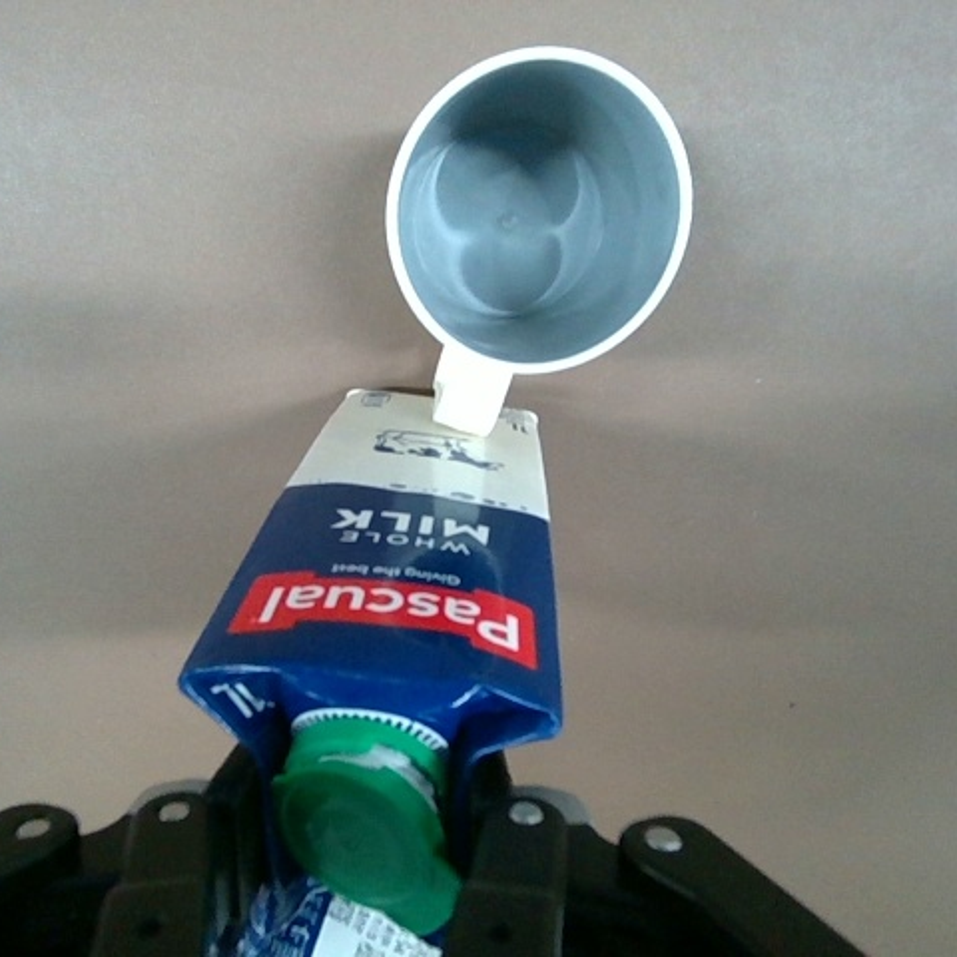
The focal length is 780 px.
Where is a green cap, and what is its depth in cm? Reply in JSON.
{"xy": [367, 822], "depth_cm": 12.3}
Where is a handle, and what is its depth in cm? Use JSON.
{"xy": [467, 389], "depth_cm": 22.9}
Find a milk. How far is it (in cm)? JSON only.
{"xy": [403, 599], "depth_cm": 14.3}
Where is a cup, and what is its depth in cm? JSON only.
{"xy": [541, 212], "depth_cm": 27.5}
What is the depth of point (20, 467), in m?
0.332
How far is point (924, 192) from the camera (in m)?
0.288
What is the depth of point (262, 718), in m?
0.134
